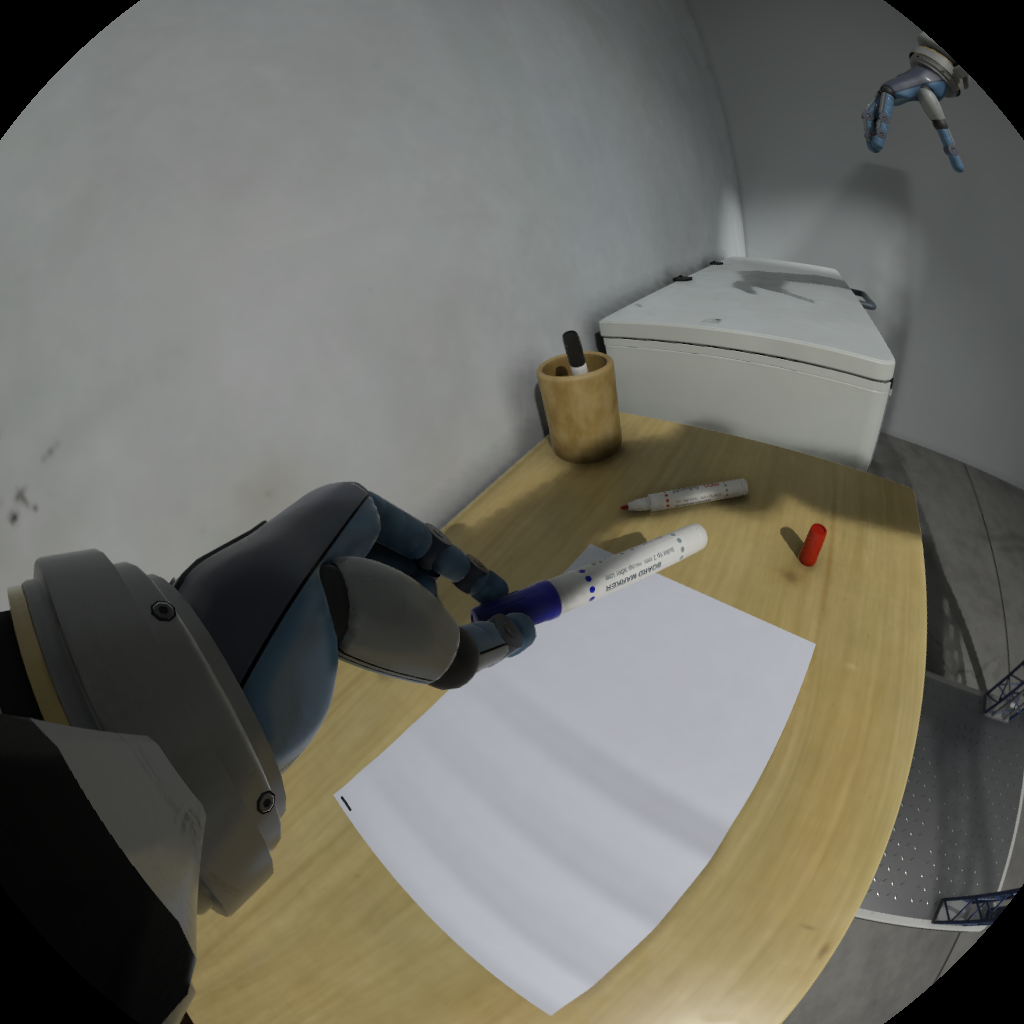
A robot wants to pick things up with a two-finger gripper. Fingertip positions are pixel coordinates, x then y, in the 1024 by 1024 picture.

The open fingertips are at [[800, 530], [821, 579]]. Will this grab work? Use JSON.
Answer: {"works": true}

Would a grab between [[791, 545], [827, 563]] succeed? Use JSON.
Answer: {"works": true}

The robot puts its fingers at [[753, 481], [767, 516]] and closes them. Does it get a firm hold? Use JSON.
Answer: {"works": false, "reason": "misses"}

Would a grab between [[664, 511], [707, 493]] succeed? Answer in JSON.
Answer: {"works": false, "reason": "too_narrow"}

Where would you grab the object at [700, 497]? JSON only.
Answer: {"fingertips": [[682, 485], [690, 520]]}

